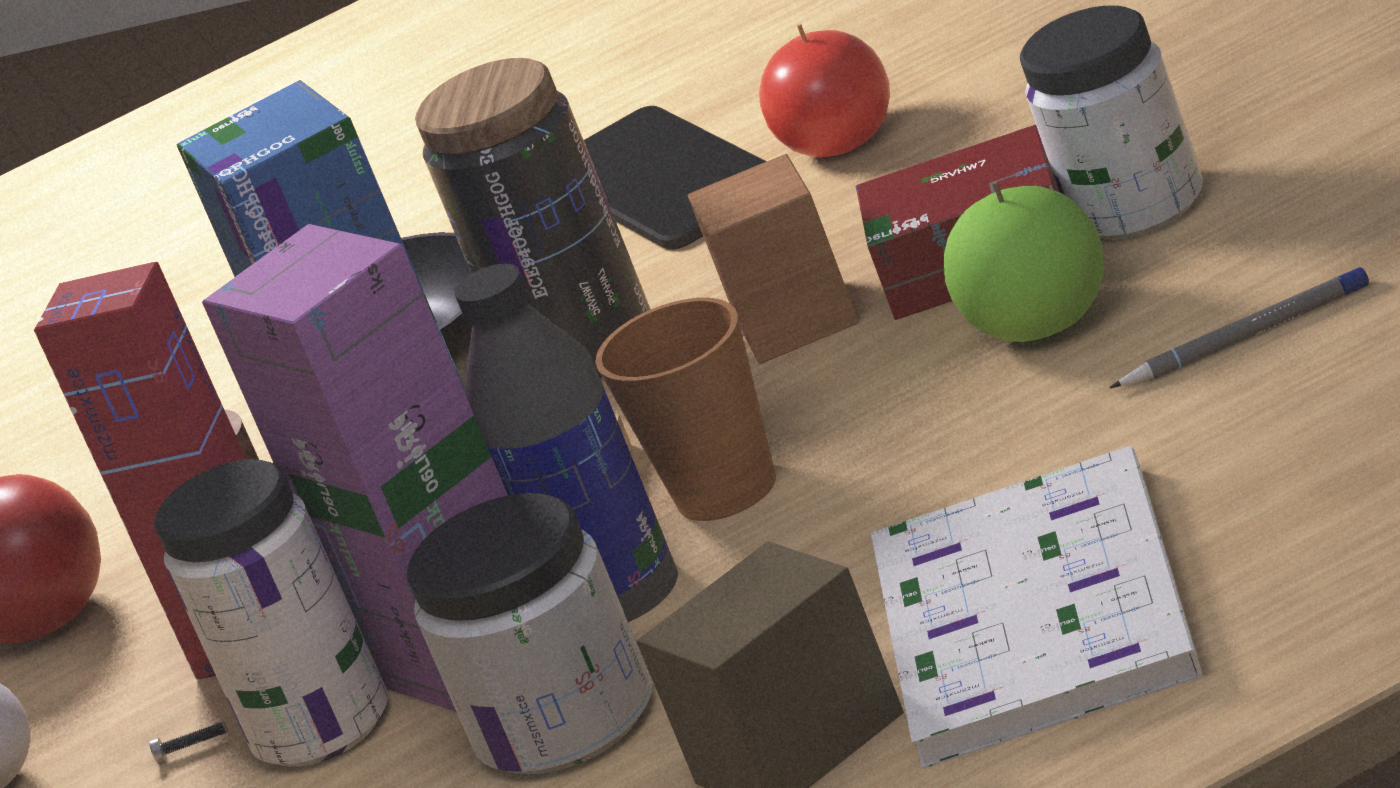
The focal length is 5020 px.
(1) How far does the jar at [1111, 121] sit from the block at [773, 258]?
Solution: 0.17 m.
(2) How far does the spot at pixel [706, 455] sit from the box at [358, 421]?
Solution: 0.19 m.
(3) How far does the spot at pixel [769, 471] sit from the spot at pixel [1045, 158]?
Solution: 0.22 m.
(4) How far does the spot at pixel [67, 128] sit from the spot at pixel [1216, 350]?
Solution: 2.89 m.
(5) How far does the spot at pixel [514, 563] sit from the spot at pixel [909, 252]?
Solution: 0.35 m.
(6) Can you tell how far the spot at pixel [1216, 350] is from the camera?
Solution: 2.26 m.
(7) Of the spot at pixel [67, 128] and the jar at [1111, 121], which is a longer way from the camera?
Solution: The spot at pixel [67, 128].
(8) Is the separation between the box at [358, 421] and the camera under 3 m?
Solution: Yes.
